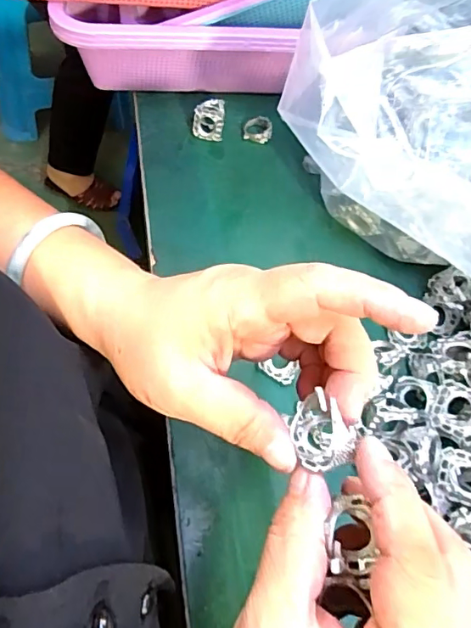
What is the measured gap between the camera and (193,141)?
15.82 inches

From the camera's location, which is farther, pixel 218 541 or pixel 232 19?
pixel 232 19

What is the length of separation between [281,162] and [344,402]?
0.263 m

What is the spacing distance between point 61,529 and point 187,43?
32.5 cm

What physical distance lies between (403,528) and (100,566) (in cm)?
10.0

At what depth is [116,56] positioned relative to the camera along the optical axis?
0.345 m

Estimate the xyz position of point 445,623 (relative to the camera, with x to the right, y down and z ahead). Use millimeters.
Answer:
(60, 88, 181)

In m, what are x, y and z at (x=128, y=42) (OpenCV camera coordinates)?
(-0.082, -0.210, 0.330)

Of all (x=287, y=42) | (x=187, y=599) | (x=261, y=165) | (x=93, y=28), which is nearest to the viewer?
(x=187, y=599)

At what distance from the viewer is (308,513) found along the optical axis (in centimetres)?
20.4

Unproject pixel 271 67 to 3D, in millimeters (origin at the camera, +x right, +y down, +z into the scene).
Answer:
(31, -213, 387)

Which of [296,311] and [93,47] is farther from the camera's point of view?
[93,47]

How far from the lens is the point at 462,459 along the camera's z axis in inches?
11.89

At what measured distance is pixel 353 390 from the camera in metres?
0.207

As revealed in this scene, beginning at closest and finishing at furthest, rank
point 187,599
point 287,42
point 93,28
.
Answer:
point 187,599
point 93,28
point 287,42

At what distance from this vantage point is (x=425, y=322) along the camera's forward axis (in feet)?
0.581

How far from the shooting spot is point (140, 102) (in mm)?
414

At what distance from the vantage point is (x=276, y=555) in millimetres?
201

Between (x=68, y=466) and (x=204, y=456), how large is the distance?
135 millimetres

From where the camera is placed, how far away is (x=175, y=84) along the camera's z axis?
15.97 inches

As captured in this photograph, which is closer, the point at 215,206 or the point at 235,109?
the point at 215,206

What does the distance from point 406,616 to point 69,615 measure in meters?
0.099

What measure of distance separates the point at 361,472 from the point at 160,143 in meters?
0.298
